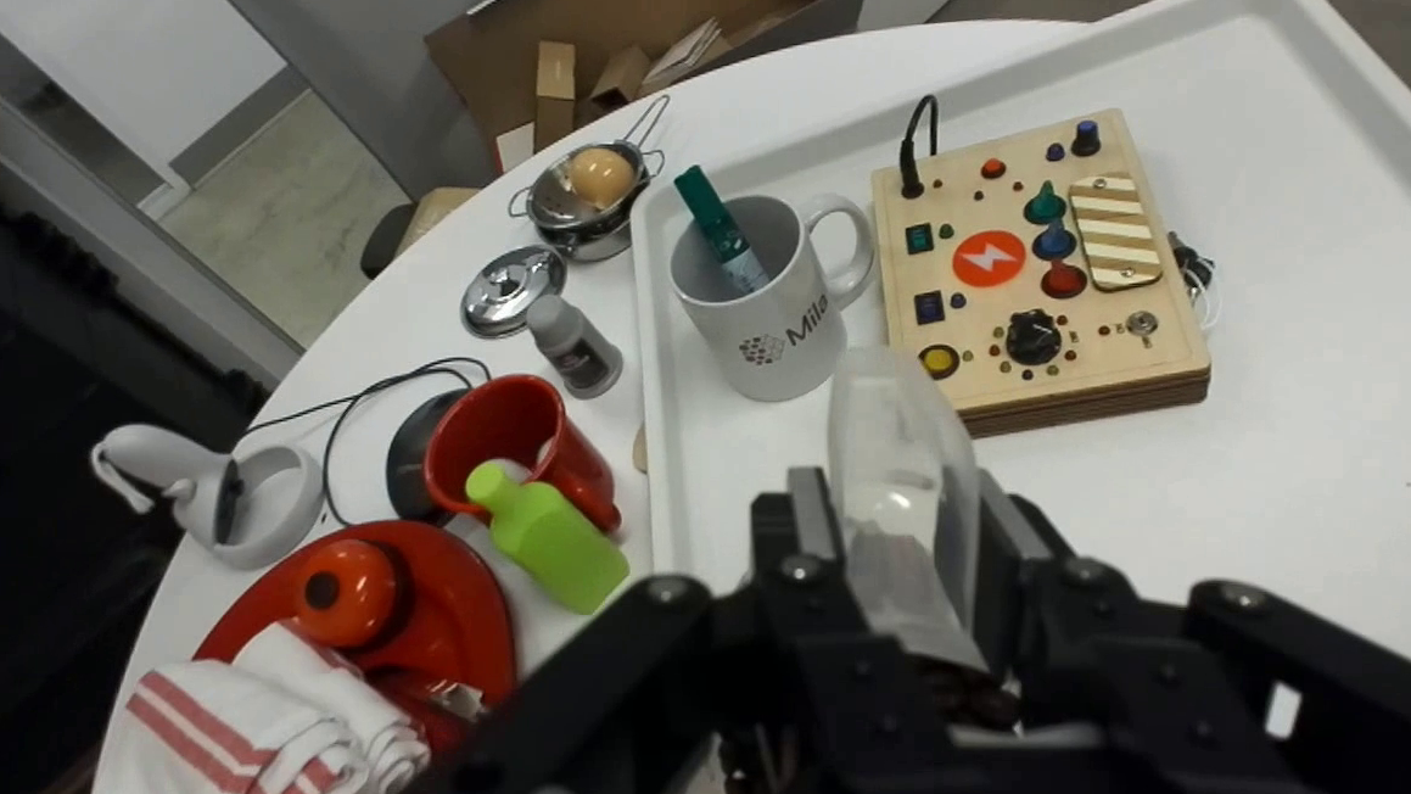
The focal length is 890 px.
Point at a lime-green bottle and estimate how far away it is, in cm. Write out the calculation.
Location: (555, 541)
Edge pixels: (515, 563), (571, 503)
Span in pixels = √((571 − 515)² + (563 − 503)²) = 82 px
Actual span ≈ 4.2 cm
Depth = focal length × actual span / span in pixels = 890 × 4.2 / 82 = 45.6 cm
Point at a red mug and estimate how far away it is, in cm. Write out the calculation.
Location: (575, 467)
Edge pixels: (429, 442), (601, 457)
Span in pixels = √((601 − 429)² + (457 − 442)²) = 173 px
Actual span ≈ 10.1 cm
Depth = focal length × actual span / span in pixels = 890 × 10.1 / 173 = 52.0 cm
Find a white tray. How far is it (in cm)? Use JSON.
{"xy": [1292, 246], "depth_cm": 48.5}
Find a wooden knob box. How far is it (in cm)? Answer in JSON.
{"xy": [1000, 301], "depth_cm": 49.9}
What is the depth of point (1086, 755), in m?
0.095
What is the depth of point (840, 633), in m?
0.109
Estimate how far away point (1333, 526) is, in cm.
40.2
